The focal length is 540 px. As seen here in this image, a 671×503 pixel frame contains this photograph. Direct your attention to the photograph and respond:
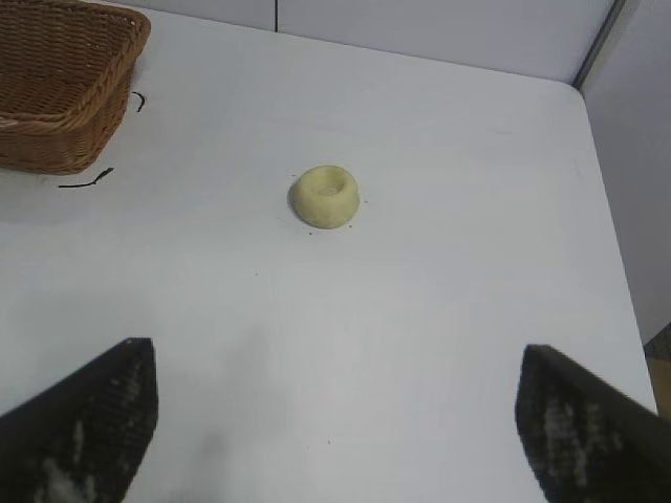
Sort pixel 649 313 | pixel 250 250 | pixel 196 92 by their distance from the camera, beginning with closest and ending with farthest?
pixel 250 250
pixel 196 92
pixel 649 313

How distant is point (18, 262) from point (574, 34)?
633mm

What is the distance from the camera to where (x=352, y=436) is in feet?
1.219

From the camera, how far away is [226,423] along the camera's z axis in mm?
370

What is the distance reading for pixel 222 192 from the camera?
1.690ft

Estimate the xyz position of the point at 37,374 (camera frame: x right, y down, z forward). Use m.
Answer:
(-0.213, 0.095, 0.383)

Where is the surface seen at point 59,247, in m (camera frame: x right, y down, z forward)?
(-0.236, 0.007, 0.459)

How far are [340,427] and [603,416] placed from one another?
0.306 metres

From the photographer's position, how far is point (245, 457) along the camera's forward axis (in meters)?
0.357

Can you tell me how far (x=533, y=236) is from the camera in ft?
1.668

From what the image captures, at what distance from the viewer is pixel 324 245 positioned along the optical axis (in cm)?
48.2

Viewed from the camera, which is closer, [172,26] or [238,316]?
[238,316]

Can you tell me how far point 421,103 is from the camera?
2.093 feet

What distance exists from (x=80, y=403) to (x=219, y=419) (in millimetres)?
303

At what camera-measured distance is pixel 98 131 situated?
1.628ft

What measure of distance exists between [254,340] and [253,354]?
0.013 meters

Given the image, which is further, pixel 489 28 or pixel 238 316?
pixel 489 28
